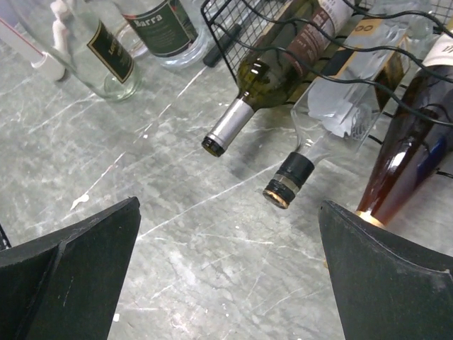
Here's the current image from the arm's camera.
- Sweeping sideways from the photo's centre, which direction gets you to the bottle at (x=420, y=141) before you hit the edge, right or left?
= right
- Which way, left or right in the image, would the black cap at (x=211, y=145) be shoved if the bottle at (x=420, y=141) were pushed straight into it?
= left
